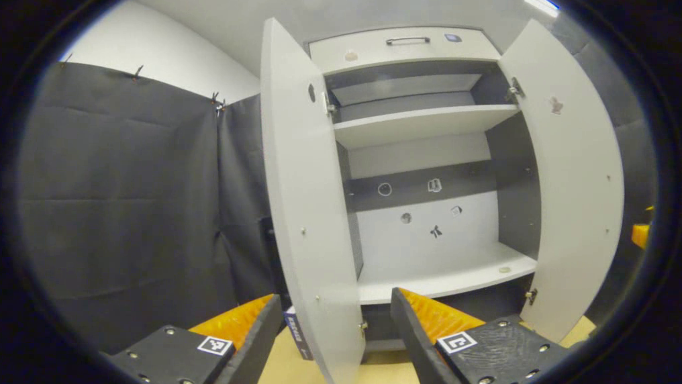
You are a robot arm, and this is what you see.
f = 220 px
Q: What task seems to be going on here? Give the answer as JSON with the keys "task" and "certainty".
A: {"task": "opening or closing the doors of a cabinet with two grippers", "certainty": "medium"}
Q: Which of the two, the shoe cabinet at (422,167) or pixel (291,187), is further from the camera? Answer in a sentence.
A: Comparing pixel (291,187) and the shoe cabinet at (422,167), the more distant object is the shoe cabinet at (422,167).
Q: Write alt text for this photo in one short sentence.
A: Fisheye view of an open white cabinet with empty-looking shelves, with black and orange gripper fingers in the foreground.
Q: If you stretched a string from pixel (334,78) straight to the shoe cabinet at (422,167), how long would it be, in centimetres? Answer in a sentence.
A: Going straight from pixel (334,78) to the shoe cabinet at (422,167) covers 35.6 cm.
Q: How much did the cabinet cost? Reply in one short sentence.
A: I can't tell the cabinet's price from the photo.
